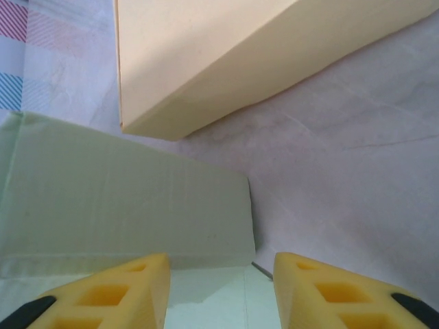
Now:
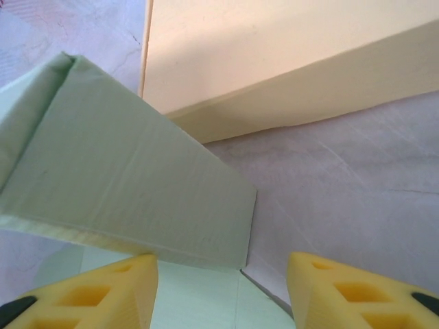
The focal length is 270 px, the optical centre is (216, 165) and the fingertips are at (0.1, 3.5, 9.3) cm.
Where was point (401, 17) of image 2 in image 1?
out of view
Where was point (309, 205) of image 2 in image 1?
[282, 175]
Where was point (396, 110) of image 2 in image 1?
[347, 66]
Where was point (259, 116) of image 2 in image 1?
[221, 100]
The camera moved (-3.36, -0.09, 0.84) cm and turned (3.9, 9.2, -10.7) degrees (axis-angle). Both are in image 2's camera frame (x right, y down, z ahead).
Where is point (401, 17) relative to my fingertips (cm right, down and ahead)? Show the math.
Same point in image 1: out of view, so can't triangulate
Depth ≈ 7.6 cm
Right of the camera = (x - centre x) × depth / focal length = (401 - 216) × 7.6 / 270 = 5.2 cm
Down from the camera = (y - centre y) × depth / focal length = (17 - 165) × 7.6 / 270 = -4.2 cm
From the fingertips = (right, down, depth) - fingertips = (5.2, -4.2, 7.6) - (0.1, 3.5, 9.3) = (5.1, -7.7, -1.7) cm
Between the fingers? no
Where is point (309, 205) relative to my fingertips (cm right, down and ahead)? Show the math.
Same point in image 1: (282, 175)
Lens distortion: small
Without the rotation = (282, 175) rotated by (-3.9, -9.2, 10.7) degrees = (233, 201)
Disparity in x = 233 - 309 = -76 px
Pixels from centre = 233 - 216 = 17 px
Depth = (focal length × move right - pixels from centre × move ahead) / disparity = (270 × (-3.36) - 17 × 0.84) / (-76) = (-907.2 - 14.28) / (-76) = -921.48 / (-76) = 12.1 cm
Right of the camera = (x - centre x) × depth / focal length = (309 - 216) × 12.1 / 270 = 4.2 cm
Down from the camera = (y - centre y) × depth / focal length = (205 - 165) × 12.1 / 270 = 1.8 cm
From the fingertips = (right, down, depth) - fingertips = (4.2, 1.8, 12.1) - (0.1, 3.5, 9.3) = (4.1, -1.7, 2.8) cm
Between the fingers? no
